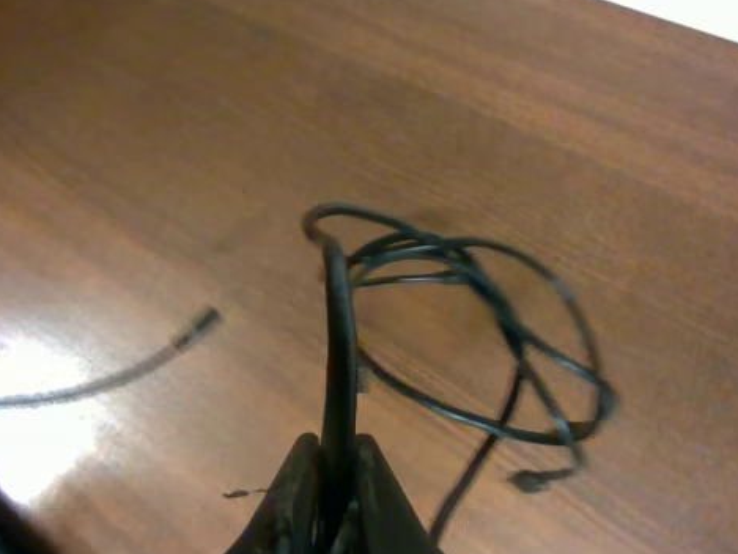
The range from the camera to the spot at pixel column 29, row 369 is 0.53 metres.
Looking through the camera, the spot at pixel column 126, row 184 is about 0.55 metres away.
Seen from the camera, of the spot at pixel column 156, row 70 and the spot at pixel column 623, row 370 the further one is the spot at pixel column 156, row 70.
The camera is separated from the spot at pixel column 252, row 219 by 0.52 metres.
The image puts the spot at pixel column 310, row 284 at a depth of 0.49 metres.
